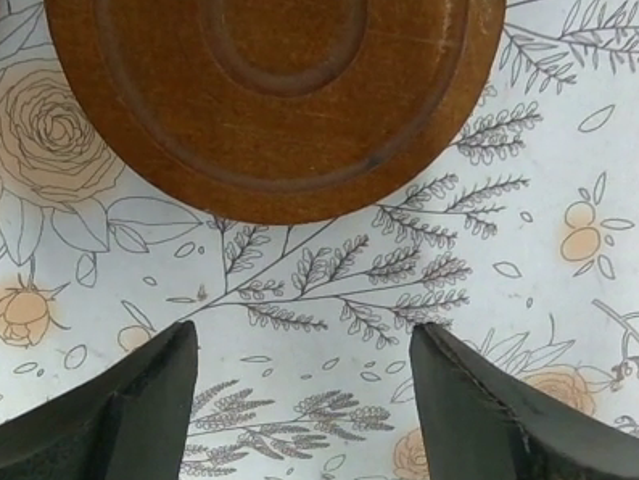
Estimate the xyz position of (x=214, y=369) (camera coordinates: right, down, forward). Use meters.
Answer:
(-0.033, 0.041, 0.196)

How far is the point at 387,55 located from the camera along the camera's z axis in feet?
0.523

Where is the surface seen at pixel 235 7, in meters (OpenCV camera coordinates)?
(-0.020, -0.055, 0.151)

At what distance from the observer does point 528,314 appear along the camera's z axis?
0.205m

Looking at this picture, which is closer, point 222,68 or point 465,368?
point 465,368

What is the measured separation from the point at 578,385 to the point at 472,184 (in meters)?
0.087

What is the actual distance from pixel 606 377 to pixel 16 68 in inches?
8.14

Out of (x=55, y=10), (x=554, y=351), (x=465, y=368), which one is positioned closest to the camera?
(x=465, y=368)

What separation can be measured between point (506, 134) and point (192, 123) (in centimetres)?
8.8

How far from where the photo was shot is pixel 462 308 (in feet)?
0.656

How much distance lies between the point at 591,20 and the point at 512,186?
49 mm

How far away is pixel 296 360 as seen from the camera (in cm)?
19.8

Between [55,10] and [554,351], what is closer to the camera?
[55,10]

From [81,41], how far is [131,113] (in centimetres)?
2.0

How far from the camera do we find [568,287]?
0.666 ft

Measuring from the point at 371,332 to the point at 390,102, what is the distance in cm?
7.3

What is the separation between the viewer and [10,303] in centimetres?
17.8

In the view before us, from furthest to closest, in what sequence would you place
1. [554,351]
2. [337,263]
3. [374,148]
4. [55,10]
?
[554,351]
[337,263]
[374,148]
[55,10]

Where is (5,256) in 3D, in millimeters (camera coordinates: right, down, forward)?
(-88, 5, 173)

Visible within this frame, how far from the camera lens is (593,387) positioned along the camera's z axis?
0.219m

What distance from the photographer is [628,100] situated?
0.183m

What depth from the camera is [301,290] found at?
0.624 feet
